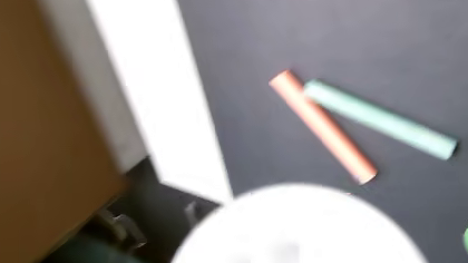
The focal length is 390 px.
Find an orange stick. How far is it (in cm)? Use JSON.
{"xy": [323, 125], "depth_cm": 21.3}
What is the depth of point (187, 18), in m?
0.23
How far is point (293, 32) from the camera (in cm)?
20.1
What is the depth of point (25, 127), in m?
0.32
